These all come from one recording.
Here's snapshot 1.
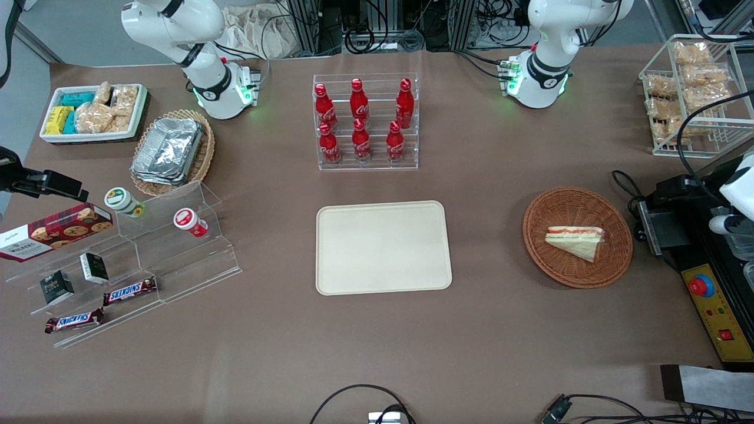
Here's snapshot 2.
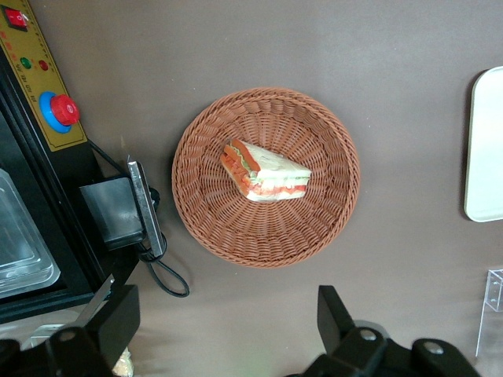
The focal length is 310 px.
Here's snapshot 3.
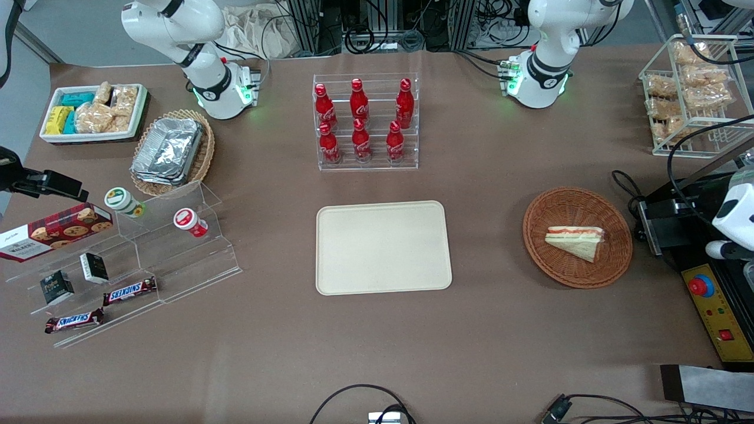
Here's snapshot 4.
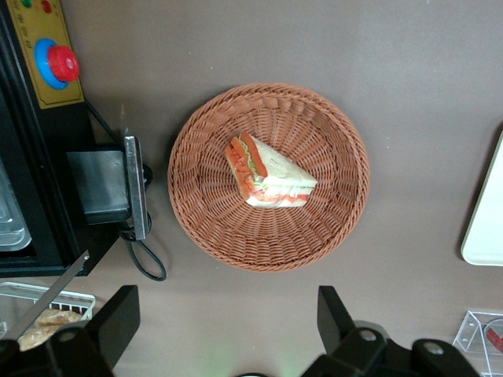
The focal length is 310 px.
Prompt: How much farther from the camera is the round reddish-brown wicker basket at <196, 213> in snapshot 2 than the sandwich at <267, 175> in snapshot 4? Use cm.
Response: 15.6

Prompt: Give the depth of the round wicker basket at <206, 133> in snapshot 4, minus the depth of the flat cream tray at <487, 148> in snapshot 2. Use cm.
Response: -6.8

